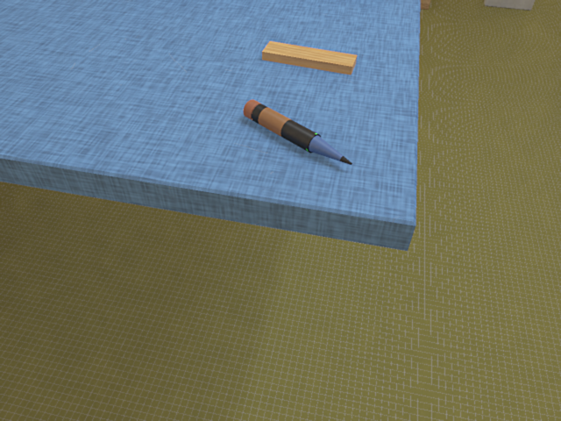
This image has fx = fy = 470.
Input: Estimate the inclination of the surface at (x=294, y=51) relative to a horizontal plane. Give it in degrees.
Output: 0 deg
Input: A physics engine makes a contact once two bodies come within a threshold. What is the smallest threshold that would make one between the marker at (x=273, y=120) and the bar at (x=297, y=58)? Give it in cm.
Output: 8.7 centimetres
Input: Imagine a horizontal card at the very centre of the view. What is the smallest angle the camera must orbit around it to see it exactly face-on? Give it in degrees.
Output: 44 deg
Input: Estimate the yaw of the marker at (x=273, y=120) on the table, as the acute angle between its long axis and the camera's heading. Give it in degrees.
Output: 48 deg
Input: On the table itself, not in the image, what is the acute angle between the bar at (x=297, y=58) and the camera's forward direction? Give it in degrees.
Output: 73 deg
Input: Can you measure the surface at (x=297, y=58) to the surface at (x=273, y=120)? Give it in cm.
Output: 11.3 centimetres
